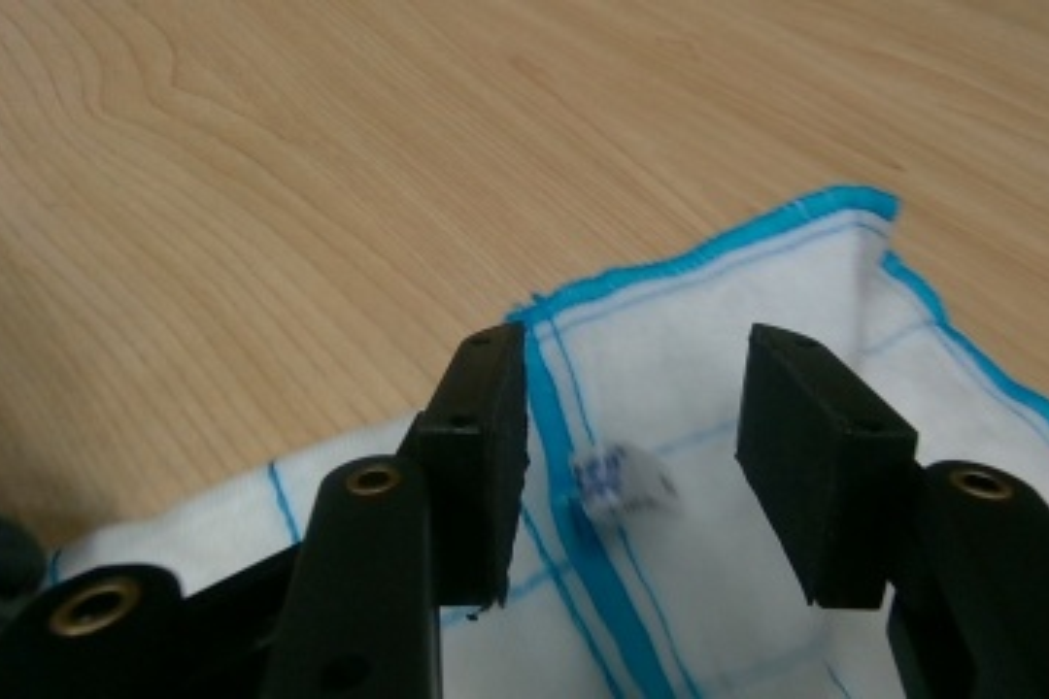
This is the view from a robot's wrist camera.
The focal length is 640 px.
Query: How wide do my fingers need to spread to hold the small white tag? I need it in centimetres.
Result: 2.2 cm
